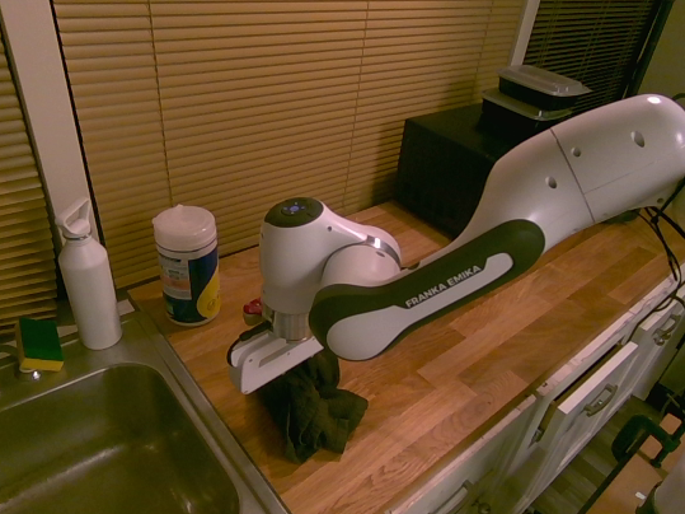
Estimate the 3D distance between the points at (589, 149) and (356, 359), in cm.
31.2
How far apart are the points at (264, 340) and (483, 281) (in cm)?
30.2
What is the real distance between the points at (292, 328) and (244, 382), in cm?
9.9
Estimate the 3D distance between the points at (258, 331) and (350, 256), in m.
0.170
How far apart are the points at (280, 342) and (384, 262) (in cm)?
19.5
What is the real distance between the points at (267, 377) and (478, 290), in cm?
33.2
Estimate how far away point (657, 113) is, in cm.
45.9
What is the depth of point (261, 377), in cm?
69.1
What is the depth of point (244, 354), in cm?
65.5
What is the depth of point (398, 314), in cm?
52.3
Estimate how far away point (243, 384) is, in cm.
67.5
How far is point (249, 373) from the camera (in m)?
0.670
